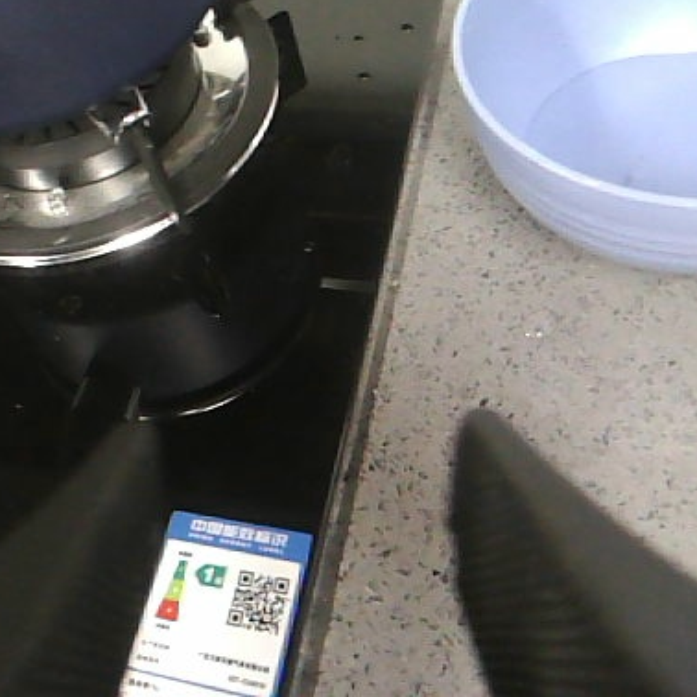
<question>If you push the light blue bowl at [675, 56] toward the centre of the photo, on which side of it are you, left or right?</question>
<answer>right</answer>
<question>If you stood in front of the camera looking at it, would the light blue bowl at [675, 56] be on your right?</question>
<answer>no</answer>
